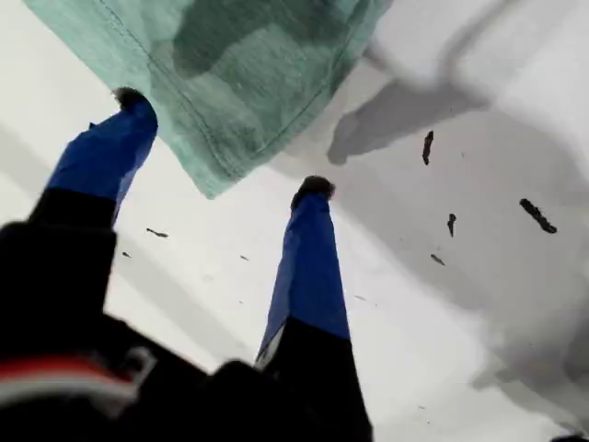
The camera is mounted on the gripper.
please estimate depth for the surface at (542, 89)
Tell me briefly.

That's 125 millimetres.

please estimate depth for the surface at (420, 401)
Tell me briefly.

That's 235 millimetres.

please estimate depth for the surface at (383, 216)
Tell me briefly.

That's 170 millimetres.

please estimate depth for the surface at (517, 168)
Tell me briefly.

That's 140 millimetres.

